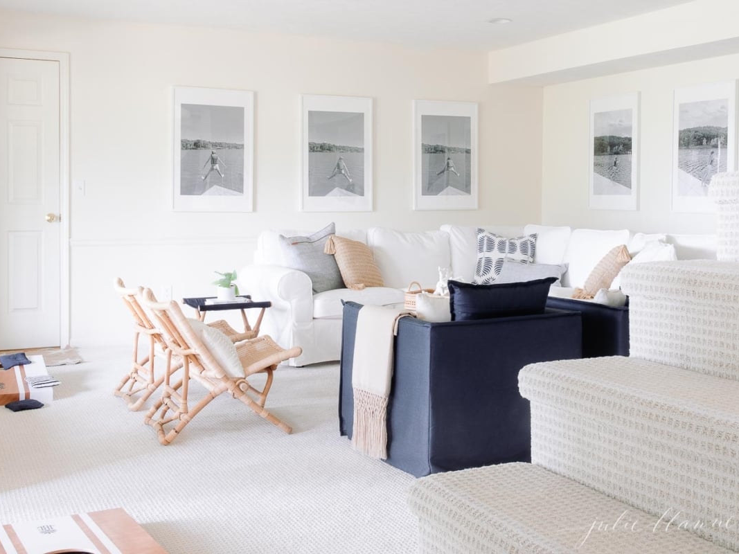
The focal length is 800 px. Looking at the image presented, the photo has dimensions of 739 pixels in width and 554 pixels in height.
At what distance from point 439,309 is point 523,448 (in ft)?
2.40

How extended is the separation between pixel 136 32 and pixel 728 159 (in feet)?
15.9

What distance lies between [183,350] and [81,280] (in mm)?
2874

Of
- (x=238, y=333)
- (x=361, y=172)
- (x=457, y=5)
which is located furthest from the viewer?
(x=361, y=172)

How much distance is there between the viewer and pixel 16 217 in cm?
624

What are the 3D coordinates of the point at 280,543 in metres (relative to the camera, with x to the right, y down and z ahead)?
(-0.31, 0.92, 2.75)

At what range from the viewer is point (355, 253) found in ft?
20.6

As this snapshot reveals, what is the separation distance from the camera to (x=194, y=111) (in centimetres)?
672

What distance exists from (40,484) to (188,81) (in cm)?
423

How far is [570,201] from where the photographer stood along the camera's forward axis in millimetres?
8051

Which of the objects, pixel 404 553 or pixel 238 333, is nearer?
pixel 404 553

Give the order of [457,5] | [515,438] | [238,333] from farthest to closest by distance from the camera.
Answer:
[457,5]
[238,333]
[515,438]

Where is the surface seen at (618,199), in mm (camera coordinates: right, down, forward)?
(2285, -716, 7392)

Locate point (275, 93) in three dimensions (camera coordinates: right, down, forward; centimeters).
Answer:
(-84, -163, 707)

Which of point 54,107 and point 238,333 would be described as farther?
point 54,107

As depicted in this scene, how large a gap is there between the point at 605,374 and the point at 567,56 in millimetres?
5883

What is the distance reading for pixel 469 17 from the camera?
6401 mm

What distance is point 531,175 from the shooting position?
836 cm

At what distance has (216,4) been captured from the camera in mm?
5958

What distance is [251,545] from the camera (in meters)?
2.74

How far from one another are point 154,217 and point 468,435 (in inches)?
162

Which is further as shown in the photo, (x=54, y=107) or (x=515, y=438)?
(x=54, y=107)

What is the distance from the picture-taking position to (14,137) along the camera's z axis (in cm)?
620
